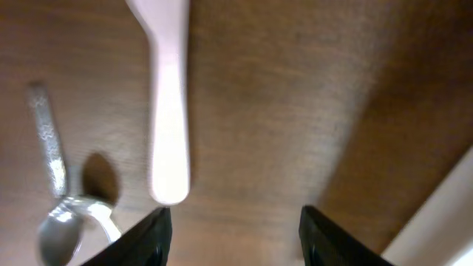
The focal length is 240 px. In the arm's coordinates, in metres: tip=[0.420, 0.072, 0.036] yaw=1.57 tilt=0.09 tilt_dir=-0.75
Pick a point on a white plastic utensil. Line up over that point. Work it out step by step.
White plastic utensil: pixel (161, 15)
Going straight down, the gripper lands at: (241, 155)
Gap right in the image ≈ -0.034 m
Gap up in the image ≈ 0.070 m
Image right, in the arm's axes = (cos(yaw), sin(yaw)) = (cos(1.57), sin(1.57)) = (0.001, 1.000)
Image up, in the arm's axes = (-sin(yaw), cos(yaw)) = (-1.000, 0.001)
Move = gap right × image right + gap up × image up = -0.034 × (0.001, 1.000) + 0.070 × (-1.000, 0.001) = (-0.070, -0.034) m
New position = tip + move = (0.420, 0.072) + (-0.070, -0.034) = (0.350, 0.038) m
Distance to move = √((-0.070)² + (-0.034)²) = 0.078 m
Already lined up (within 0.02 m)? 0.078 ≥ 0.02, so no
